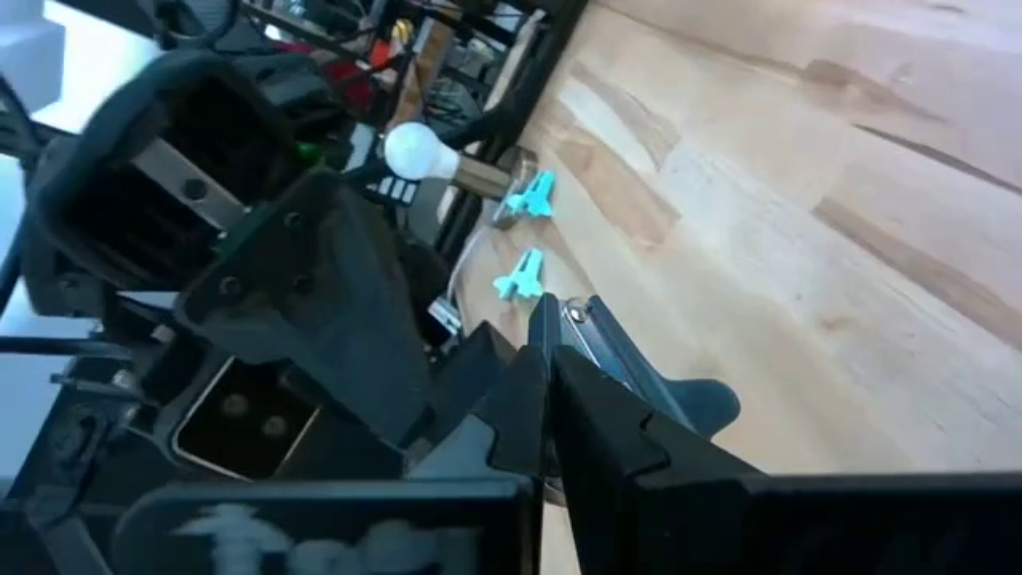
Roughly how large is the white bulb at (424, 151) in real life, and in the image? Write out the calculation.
True size ≈ 7.2 cm
Endpoints: (384, 151), (454, 151)
Size in the image = 454 − 384 = 70 px
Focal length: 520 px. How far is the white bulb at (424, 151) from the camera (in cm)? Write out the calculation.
Distance from the camera = focal length × true size ÷ size in the image = 520 × 7.2 ÷ 70 = 53.5 cm
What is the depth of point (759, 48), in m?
0.318
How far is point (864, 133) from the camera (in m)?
0.243
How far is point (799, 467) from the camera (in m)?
0.227
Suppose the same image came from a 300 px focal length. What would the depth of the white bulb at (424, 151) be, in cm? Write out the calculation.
Distance from the camera = focal length × true size ÷ size in the image = 300 × 7.2 ÷ 70 = 30.9 cm
